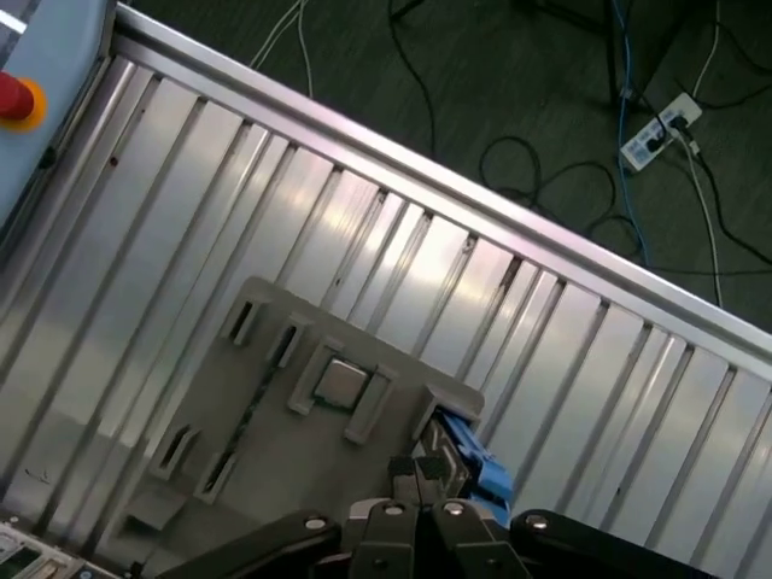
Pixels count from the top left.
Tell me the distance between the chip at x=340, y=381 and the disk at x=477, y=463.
~0.151 metres

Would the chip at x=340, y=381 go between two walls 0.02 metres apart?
no

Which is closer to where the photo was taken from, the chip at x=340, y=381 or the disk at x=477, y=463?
the disk

